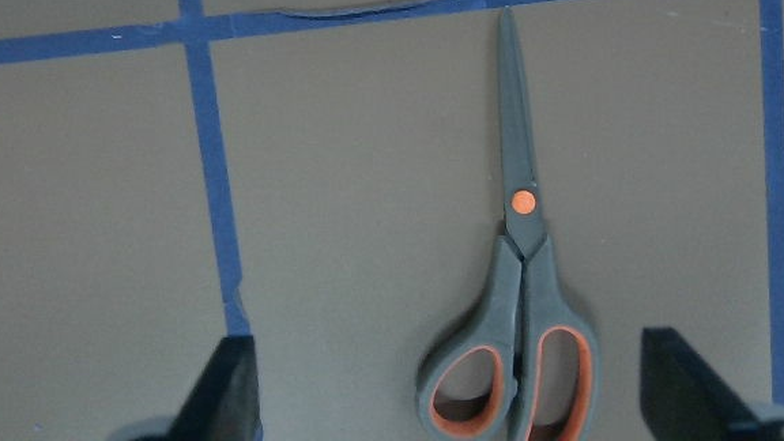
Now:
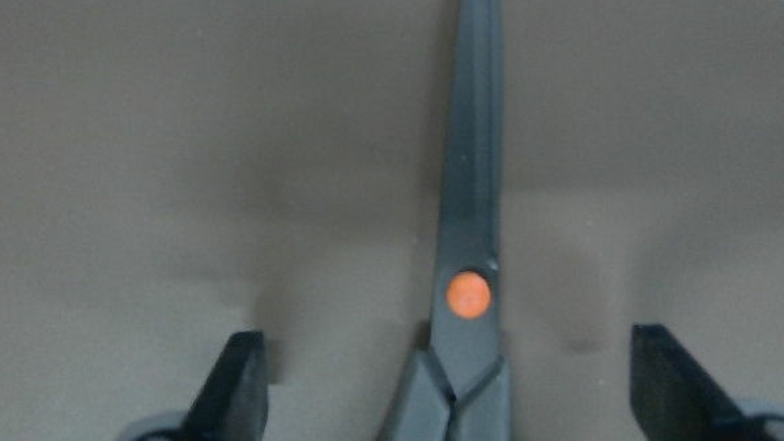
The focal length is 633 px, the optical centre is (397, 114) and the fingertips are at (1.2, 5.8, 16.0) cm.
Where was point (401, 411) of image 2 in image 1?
[496, 268]
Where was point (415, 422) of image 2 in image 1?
[505, 273]
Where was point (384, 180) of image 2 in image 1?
[468, 148]
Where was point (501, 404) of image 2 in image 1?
[549, 259]
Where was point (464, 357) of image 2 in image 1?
[526, 235]
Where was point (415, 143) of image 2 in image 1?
[482, 125]
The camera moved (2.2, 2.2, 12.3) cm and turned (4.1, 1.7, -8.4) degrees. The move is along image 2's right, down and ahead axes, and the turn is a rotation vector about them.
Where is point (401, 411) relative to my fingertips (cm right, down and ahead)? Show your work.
Same point in image 1: (496, 268)
Lens distortion: small
Corrected for the turn = (496, 268) rotated by (-4.1, -1.7, 8.4) degrees = (452, 328)
Disparity in y = 328 - 411 = -83 px
Pixels from centre = 328 - 114 = 214 px
Depth = (focal length * move down - pixels from centre * move ahead) / disparity = (633 * 2.2 - 214 * 12.3) / (-83) = (1392.6 - 2632.2) / (-83) = -1239.6 / (-83) = 14.9 cm
Right of the camera = (x - centre x) * depth / focal length = (401 - 397) * 14.9 / 633 = 0.1 cm
Down from the camera = (y - centre y) * depth / focal length = (411 - 114) * 14.9 / 633 = 7.0 cm
Offset = (right, down, depth) - fingertips = (0.1, 7.0, 14.9) - (1.2, 5.8, 16.0) = (-1.1, 1.2, -1.1) cm
Would the fingertips close on that exact spot? maybe
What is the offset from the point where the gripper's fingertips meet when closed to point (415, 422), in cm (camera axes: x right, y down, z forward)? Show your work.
Same point in image 1: (505, 273)
Lens distortion: small
Corrected for the turn = (505, 273) rotated by (-4.1, -1.7, 8.4) degrees = (460, 334)
Disparity in y = 334 - 422 = -88 px
Pixels from centre = 334 - 114 = 220 px
Depth = (focal length * move down - pixels from centre * move ahead) / disparity = (633 * 2.2 - 220 * 12.3) / (-88) = (1392.6 - 2706) / (-88) = -1313.4 / (-88) = 14.9 cm
Right of the camera = (x - centre x) * depth / focal length = (415 - 397) * 14.9 / 633 = 0.4 cm
Down from the camera = (y - centre y) * depth / focal length = (422 - 114) * 14.9 / 633 = 7.2 cm
Offset = (right, down, depth) - fingertips = (0.4, 7.2, 14.9) - (1.2, 5.8, 16.0) = (-0.8, 1.4, -1.1) cm
Would the fingertips close on that exact spot? maybe
